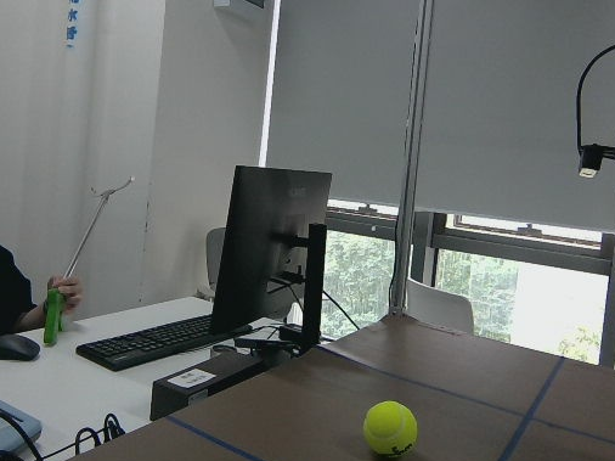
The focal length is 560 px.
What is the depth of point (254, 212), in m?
1.103
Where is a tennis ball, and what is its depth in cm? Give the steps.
Location: (390, 428)
Opposite edges: (364, 428), (417, 428)
Size in the image = 417 - 364 = 53 px
Physical size: about 6.8 cm
Distance from the camera = focal length * physical size / size in the image = 560 * 6.8 / 53 = 71.8 cm
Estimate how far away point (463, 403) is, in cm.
91.9
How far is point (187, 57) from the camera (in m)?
2.515
